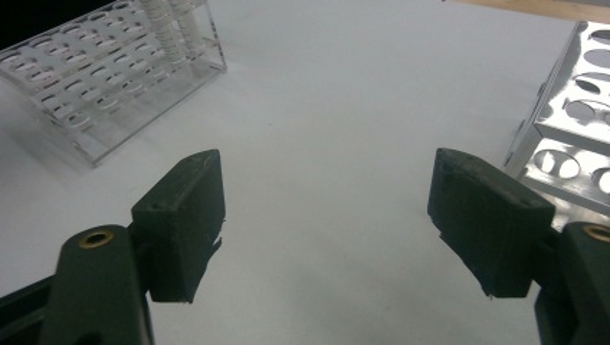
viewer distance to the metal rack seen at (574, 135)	12 cm
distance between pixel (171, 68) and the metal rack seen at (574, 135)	28 cm
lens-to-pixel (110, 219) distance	21 cm
